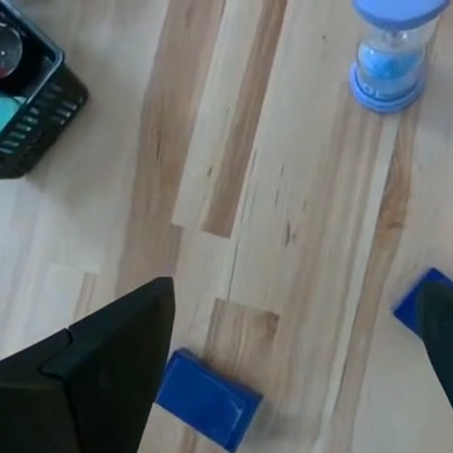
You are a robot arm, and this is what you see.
To carry something from the purple sand timer over to the blue block seen at x=209, y=402, which direction in the camera image does the arm travel, right or left?
left
If this photo were flipped vertically, top to bottom, would the purple sand timer be on the right or left side of the blue block seen at x=209, y=402?
right
